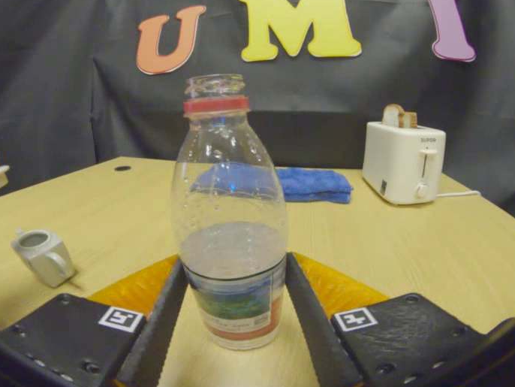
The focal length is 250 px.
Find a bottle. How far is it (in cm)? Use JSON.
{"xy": [228, 211], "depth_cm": 10.5}
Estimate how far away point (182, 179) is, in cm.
10.9
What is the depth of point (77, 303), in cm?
6.9
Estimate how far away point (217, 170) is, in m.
0.103
